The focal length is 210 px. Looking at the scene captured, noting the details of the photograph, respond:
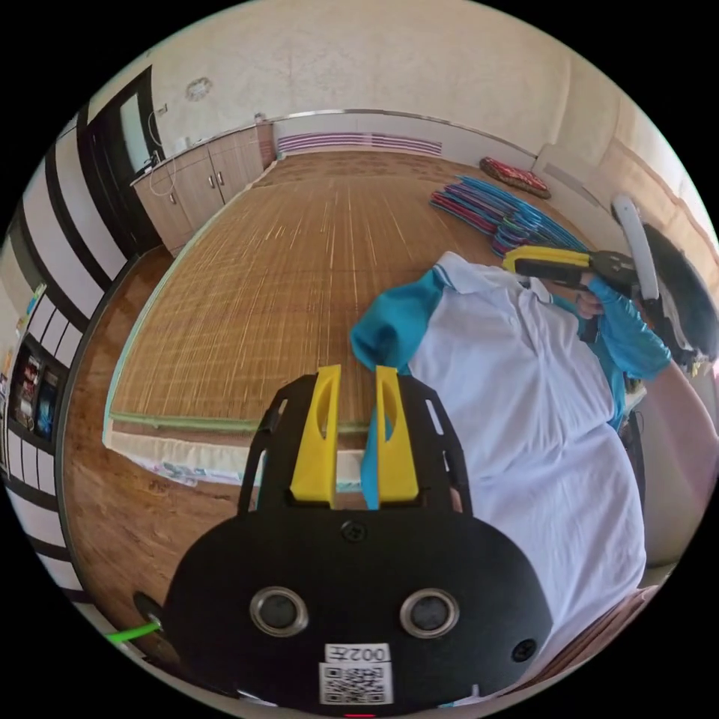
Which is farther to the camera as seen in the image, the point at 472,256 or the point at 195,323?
the point at 472,256

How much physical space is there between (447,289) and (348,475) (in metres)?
0.312

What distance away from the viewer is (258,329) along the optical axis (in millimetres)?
298

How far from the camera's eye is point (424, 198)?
60.4cm

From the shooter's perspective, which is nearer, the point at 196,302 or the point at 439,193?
the point at 196,302

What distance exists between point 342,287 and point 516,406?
1.062ft

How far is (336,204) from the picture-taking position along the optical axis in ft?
1.777

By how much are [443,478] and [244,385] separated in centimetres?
26.5

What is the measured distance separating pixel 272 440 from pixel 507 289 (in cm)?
46.4

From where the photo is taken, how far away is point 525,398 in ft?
0.776

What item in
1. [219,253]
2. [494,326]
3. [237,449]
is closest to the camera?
[237,449]

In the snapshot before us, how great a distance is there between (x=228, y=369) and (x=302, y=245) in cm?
31.7

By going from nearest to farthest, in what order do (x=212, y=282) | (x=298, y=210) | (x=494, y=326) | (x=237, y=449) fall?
(x=237, y=449), (x=494, y=326), (x=212, y=282), (x=298, y=210)

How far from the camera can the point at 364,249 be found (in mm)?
409

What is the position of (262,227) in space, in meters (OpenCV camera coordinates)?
(-0.281, -0.384, 0.473)

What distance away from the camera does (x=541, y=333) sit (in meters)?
0.304

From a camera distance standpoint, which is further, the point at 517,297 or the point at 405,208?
the point at 405,208

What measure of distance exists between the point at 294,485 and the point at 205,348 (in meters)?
0.323

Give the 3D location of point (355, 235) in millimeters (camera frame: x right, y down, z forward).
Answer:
(-20, -304, 440)

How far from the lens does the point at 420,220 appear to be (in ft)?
1.629

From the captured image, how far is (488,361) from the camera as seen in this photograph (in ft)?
0.867

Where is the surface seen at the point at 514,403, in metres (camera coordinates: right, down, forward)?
(0.199, 0.050, 0.235)

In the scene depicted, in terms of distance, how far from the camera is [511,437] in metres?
0.215
